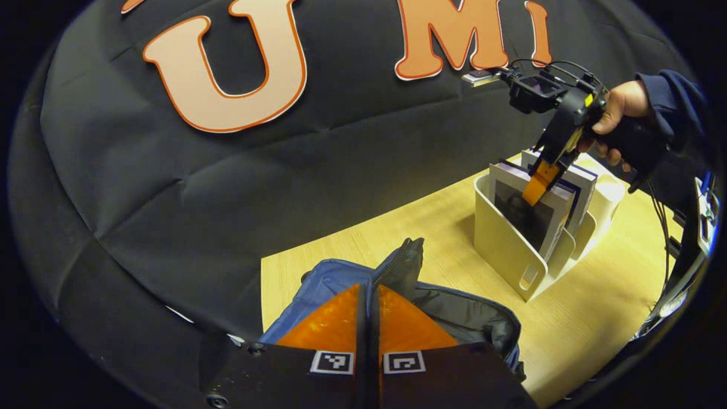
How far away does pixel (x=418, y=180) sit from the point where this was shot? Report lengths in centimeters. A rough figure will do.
It's 66 cm away.
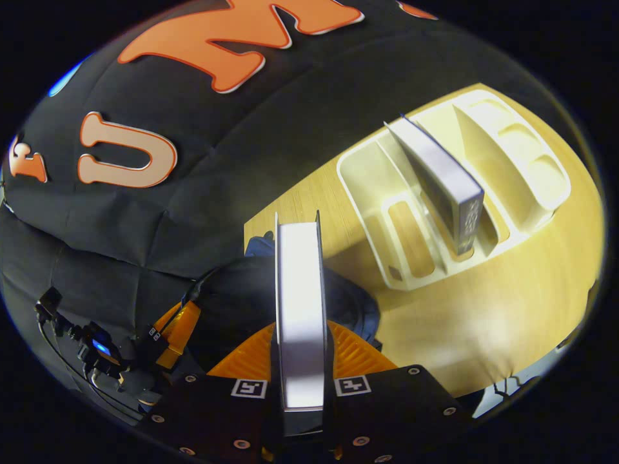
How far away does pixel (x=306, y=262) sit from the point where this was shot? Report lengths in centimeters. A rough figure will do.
It's 13 cm away.
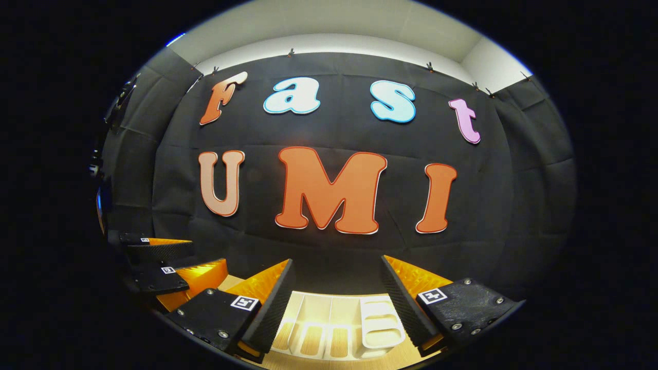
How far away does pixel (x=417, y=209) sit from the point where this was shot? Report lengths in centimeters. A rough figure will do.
It's 52 cm away.
